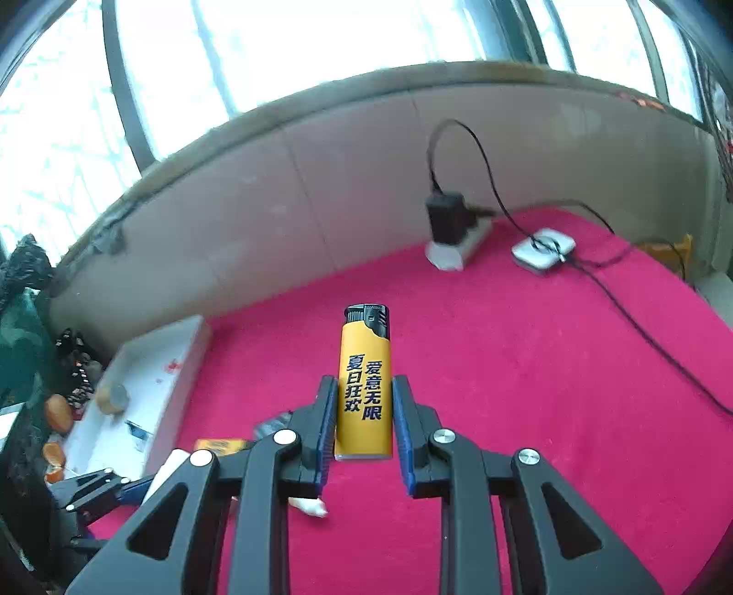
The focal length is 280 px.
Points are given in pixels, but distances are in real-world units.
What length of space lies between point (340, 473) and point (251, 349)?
0.226 metres

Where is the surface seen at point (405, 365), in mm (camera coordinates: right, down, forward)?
(40, 55, 268)

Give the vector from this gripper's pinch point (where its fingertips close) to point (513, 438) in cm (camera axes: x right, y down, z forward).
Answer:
(11.2, 6.3, 4.6)

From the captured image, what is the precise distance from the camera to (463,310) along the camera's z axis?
29.8 cm

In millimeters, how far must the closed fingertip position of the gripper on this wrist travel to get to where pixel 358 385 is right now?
22

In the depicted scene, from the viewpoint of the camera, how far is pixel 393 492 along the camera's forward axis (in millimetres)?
175

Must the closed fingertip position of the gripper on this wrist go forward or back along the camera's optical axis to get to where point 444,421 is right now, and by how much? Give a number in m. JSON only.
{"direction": "forward", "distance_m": 0.080}

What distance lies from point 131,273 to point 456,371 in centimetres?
54.4

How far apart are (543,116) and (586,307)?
36.5cm

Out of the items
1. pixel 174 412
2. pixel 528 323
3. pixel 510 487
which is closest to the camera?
pixel 510 487

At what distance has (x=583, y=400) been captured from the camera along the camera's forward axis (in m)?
0.169

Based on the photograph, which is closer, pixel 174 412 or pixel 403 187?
pixel 174 412

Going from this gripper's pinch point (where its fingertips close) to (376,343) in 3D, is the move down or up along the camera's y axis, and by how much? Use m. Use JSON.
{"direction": "up", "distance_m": 0.021}

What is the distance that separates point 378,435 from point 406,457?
0.025 metres

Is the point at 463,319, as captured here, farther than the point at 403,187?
No

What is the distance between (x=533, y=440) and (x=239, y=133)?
0.517 m

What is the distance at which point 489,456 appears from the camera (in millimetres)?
72

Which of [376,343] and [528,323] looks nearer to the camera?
[376,343]

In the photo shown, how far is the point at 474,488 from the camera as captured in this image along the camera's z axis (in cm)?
5.5

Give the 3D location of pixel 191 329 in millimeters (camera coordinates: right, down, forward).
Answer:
(-295, 37, 415)

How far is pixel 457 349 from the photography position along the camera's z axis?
10.28 inches

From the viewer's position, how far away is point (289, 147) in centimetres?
33.8

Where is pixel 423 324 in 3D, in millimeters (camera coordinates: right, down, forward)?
(65, 18, 303)

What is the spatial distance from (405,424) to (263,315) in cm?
37.6

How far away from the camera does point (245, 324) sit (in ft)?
1.364

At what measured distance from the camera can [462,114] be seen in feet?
1.104

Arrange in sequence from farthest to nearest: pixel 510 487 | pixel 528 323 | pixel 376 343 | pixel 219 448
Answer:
pixel 528 323 → pixel 219 448 → pixel 376 343 → pixel 510 487
